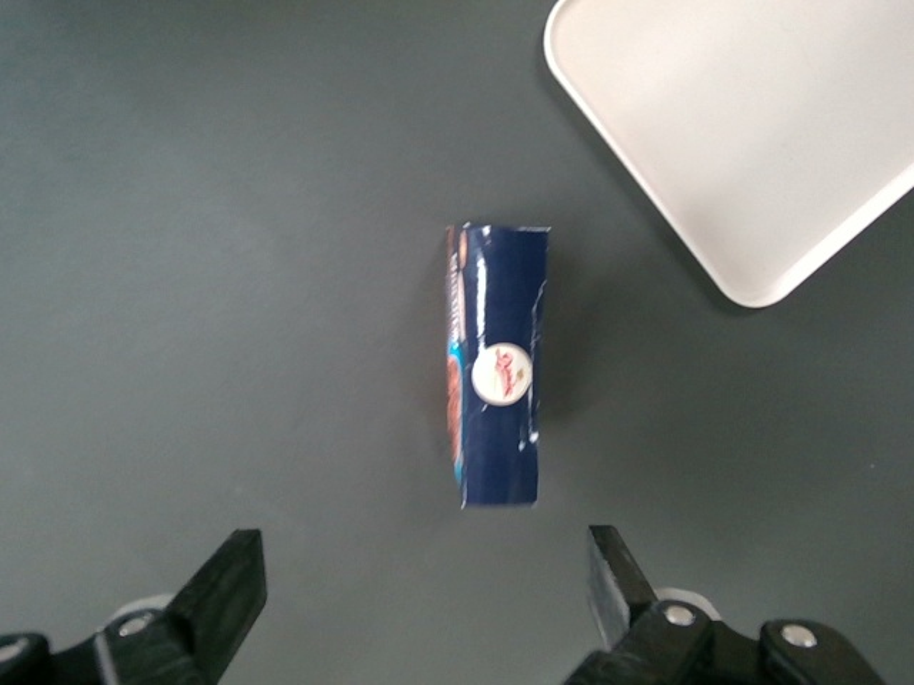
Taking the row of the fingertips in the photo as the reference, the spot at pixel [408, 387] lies above it.
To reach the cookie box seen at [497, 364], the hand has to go right.
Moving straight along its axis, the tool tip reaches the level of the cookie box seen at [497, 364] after 12 cm.
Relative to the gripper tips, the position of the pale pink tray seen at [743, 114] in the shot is higher.
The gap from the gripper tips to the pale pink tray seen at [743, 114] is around 36 cm.
